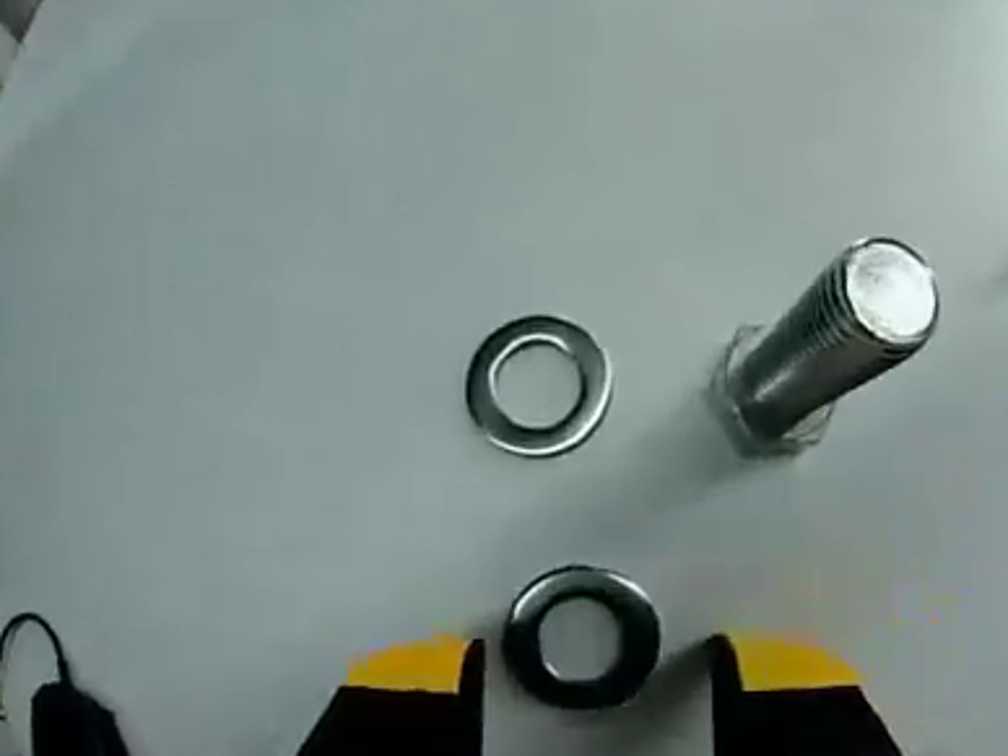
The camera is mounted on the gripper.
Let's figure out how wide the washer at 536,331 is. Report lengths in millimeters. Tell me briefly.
I'd say 37mm.
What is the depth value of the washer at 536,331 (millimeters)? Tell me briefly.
That's 141mm.
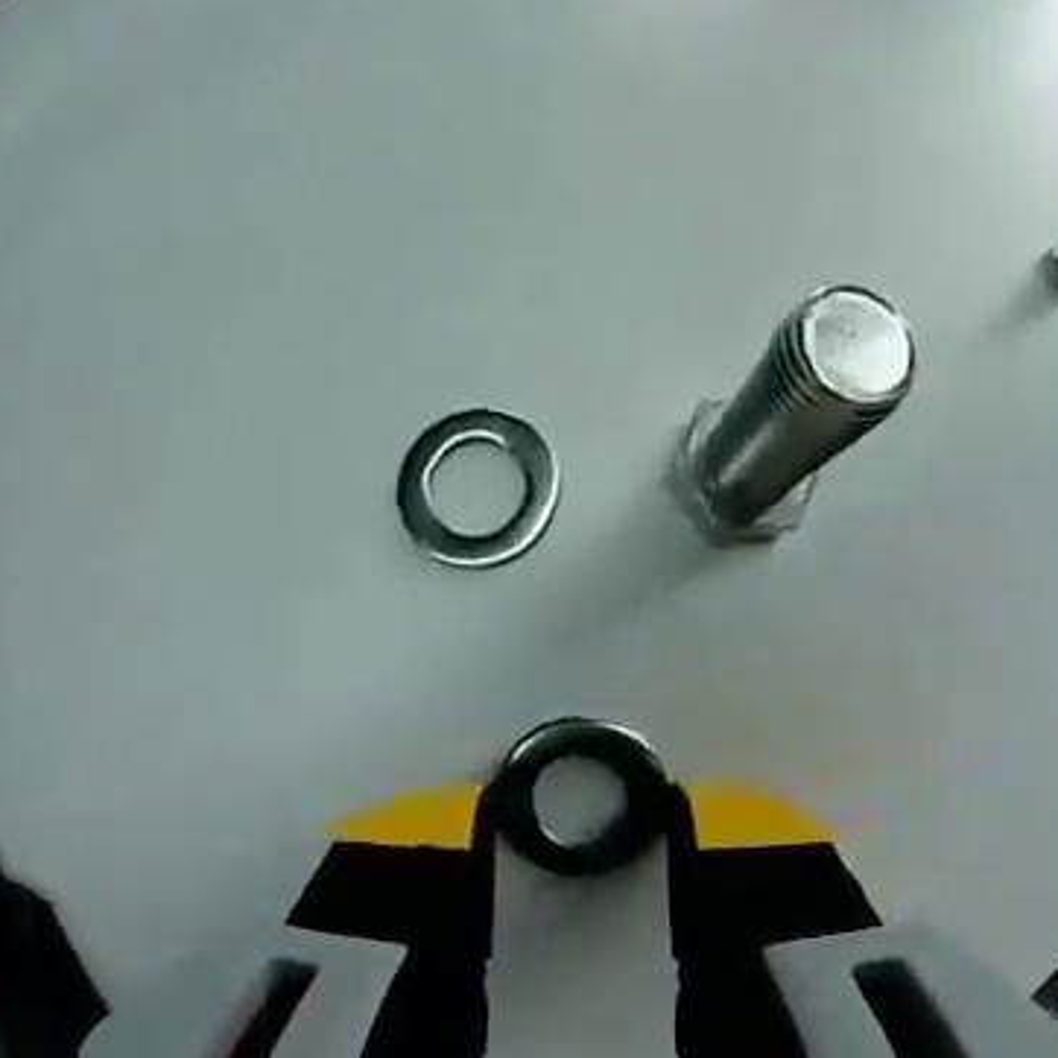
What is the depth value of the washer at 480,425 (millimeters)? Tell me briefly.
That's 139mm.
